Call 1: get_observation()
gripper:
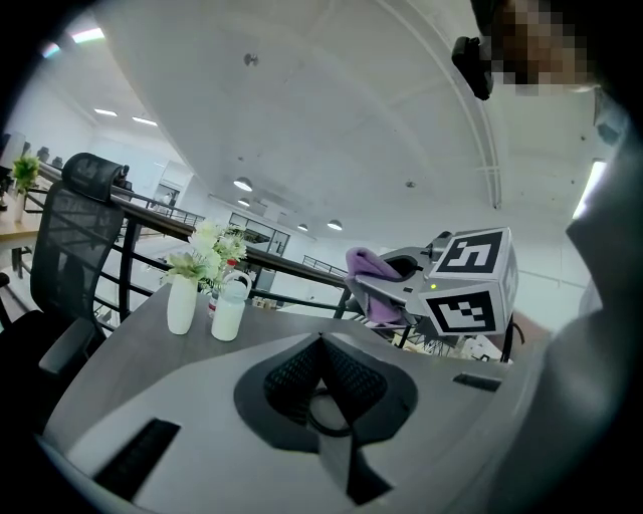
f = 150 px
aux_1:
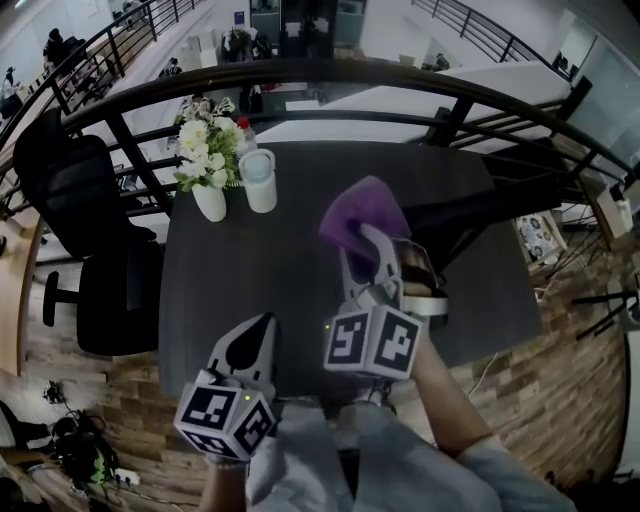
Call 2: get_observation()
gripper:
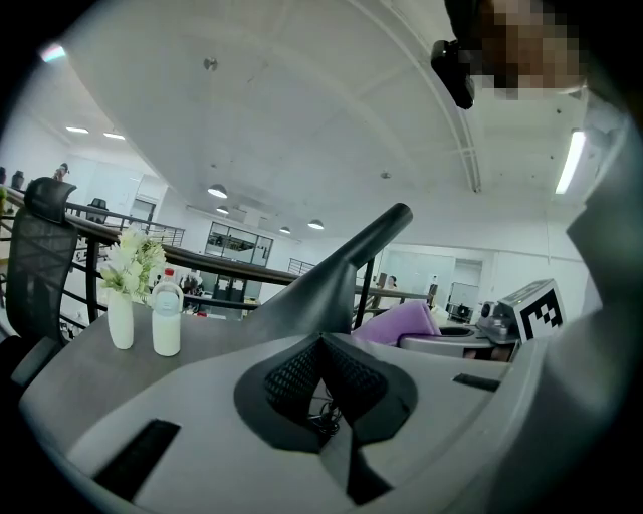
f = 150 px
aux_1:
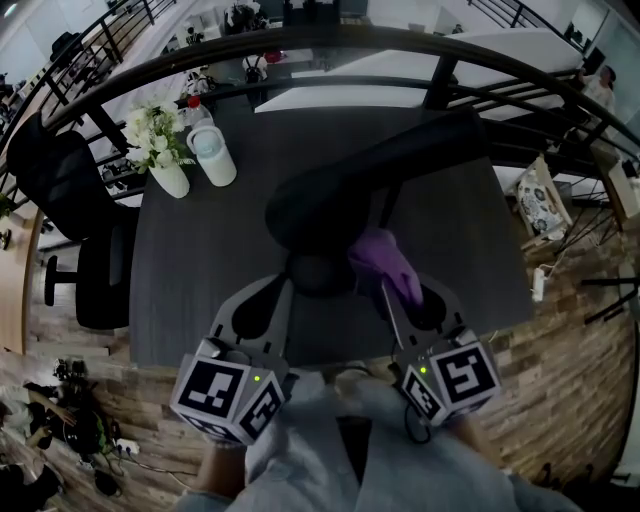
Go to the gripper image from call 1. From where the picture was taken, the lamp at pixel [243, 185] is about 3.41 metres away.
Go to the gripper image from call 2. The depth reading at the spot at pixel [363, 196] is 4.09 metres.
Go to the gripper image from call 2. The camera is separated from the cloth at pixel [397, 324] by 0.16 metres.
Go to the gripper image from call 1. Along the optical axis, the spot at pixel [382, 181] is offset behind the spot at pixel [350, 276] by 3.09 metres.
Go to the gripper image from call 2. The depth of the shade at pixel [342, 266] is 0.20 metres.
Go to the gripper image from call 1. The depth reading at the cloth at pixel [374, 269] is 0.21 metres.
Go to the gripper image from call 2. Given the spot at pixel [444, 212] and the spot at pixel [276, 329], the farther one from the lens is the spot at pixel [444, 212].
